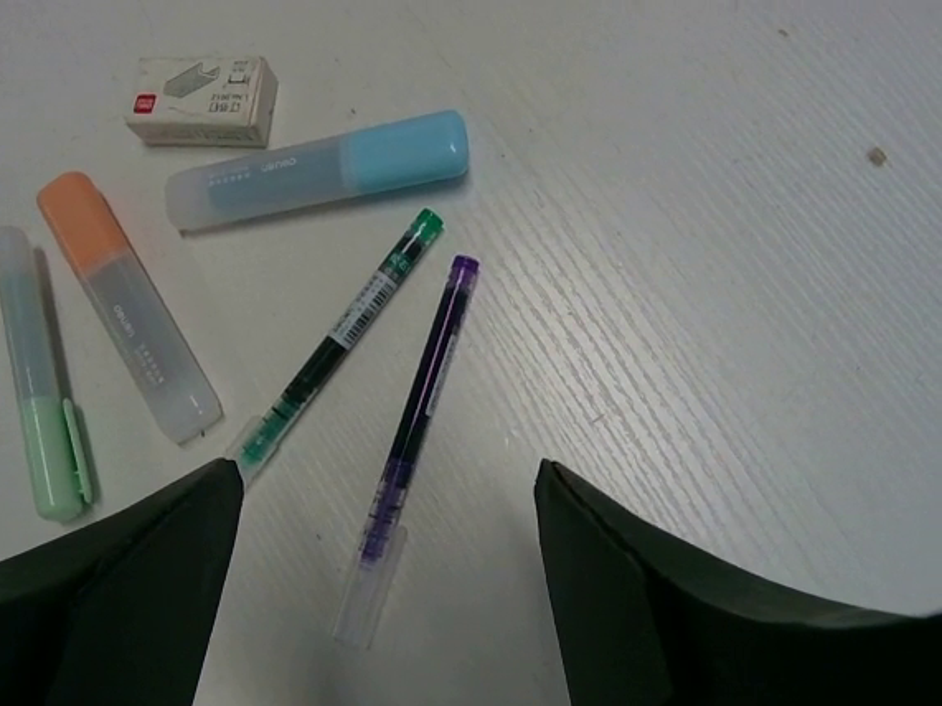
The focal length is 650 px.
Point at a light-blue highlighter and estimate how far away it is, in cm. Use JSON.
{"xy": [423, 149], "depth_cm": 22.7}
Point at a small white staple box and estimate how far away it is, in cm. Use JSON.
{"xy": [192, 99], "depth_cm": 25.0}
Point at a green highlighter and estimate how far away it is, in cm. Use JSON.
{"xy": [56, 461], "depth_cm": 24.2}
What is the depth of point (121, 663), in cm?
9.1
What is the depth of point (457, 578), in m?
0.22
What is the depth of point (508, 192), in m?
0.24
